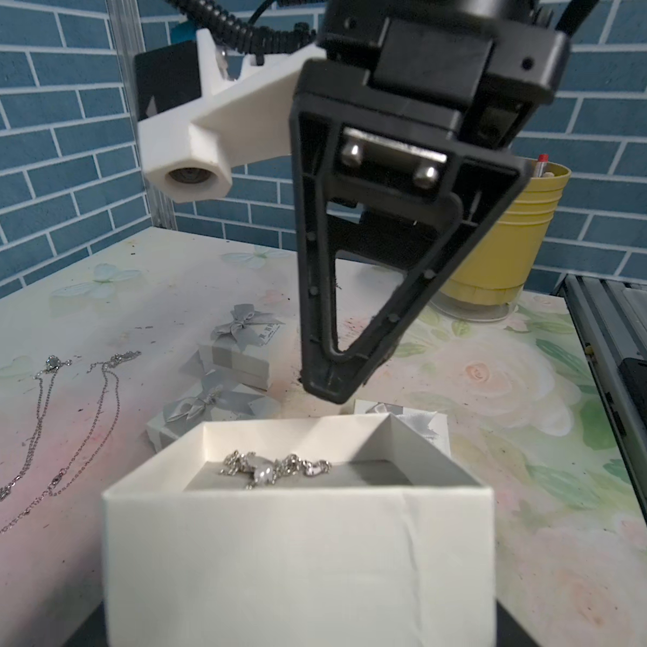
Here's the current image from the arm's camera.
how far is the white jewelry box at (x=294, y=537) away from the gripper tips
Give it in meters. Format: JSON -> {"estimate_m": 0.047}
